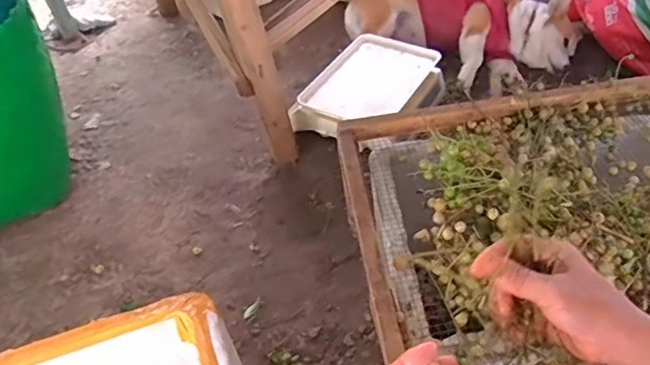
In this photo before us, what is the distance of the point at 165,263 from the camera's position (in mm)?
1082

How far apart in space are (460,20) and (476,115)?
688 mm

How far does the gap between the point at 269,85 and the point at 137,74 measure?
1.907ft

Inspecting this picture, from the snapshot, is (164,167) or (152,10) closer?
(164,167)

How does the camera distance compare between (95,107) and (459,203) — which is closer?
(459,203)

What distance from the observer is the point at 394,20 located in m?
1.452

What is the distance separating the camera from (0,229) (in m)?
1.174

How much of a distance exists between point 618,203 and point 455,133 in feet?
0.872

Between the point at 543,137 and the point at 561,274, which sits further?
the point at 543,137

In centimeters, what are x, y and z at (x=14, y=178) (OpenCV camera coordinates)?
(-58.1, -0.3, 114.9)

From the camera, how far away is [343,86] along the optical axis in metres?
1.358

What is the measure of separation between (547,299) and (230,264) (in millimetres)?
798

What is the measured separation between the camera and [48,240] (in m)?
1.158

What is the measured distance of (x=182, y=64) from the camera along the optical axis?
1518 mm

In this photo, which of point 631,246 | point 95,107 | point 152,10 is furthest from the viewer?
point 152,10

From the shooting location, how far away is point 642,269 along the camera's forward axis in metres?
0.578

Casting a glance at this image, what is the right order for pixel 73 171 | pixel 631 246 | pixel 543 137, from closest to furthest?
pixel 631 246 → pixel 543 137 → pixel 73 171

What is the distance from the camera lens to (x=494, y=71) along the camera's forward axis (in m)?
1.359

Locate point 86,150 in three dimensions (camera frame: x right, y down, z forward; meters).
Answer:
(-0.519, -0.067, 1.320)

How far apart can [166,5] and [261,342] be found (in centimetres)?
110.3

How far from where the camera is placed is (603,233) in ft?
1.968

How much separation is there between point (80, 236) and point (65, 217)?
0.223 feet

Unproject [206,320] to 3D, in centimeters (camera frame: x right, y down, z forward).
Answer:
(-13.5, 16.4, 65.9)
